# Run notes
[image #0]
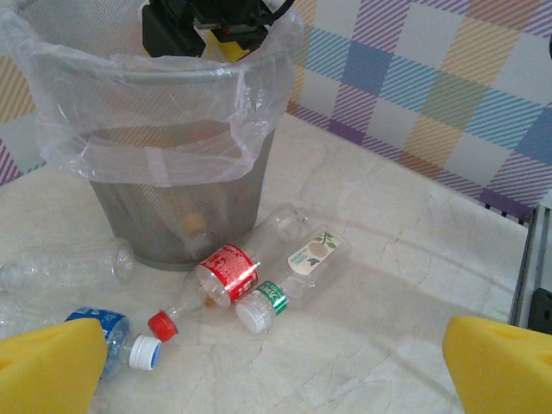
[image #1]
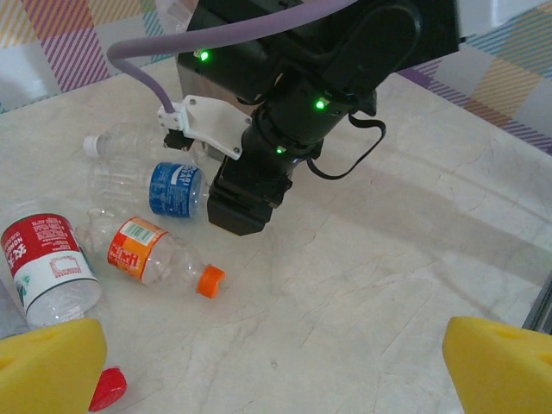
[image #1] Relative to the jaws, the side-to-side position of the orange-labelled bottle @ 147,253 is 11.9 cm to the left.
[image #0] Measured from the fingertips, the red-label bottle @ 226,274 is 29.8 cm away.
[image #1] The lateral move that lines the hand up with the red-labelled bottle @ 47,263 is 20.1 cm to the left.
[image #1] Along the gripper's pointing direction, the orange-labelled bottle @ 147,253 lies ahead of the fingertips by 20.7 cm.
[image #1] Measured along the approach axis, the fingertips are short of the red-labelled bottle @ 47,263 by 18.2 cm.
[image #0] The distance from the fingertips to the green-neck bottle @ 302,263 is 31.7 cm.
